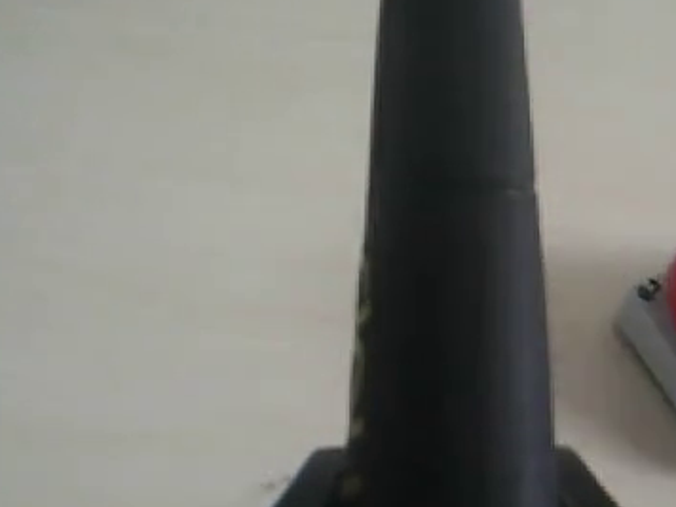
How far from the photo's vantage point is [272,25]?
1.674 feet

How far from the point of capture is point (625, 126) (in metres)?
0.468

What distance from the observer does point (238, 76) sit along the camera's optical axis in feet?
1.579

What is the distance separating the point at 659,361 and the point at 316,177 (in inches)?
6.98

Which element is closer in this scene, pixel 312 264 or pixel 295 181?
pixel 312 264

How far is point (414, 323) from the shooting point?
0.317ft

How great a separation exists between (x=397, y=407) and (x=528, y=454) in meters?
0.014

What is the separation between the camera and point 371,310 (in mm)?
101

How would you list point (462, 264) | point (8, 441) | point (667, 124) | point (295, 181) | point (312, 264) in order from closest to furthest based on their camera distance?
point (462, 264) < point (8, 441) < point (312, 264) < point (295, 181) < point (667, 124)

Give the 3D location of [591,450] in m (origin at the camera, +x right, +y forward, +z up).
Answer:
(0.096, 0.346, -0.075)

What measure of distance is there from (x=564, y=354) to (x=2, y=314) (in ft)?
0.730

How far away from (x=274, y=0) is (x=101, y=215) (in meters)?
0.176

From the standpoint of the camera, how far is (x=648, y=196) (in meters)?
0.436

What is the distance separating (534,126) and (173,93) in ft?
0.588

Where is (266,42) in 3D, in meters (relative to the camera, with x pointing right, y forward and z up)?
(-0.037, 0.501, 0.111)

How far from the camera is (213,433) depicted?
350 mm

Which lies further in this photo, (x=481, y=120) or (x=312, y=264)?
(x=312, y=264)

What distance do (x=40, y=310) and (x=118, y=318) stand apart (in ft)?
0.098

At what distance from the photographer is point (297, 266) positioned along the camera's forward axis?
15.82 inches

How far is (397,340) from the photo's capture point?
9.7cm

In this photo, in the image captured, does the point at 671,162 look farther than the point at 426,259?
Yes

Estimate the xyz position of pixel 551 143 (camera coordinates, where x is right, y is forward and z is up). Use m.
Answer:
(0.106, 0.458, 0.055)

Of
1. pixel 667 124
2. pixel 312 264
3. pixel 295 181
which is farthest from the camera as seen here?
pixel 667 124
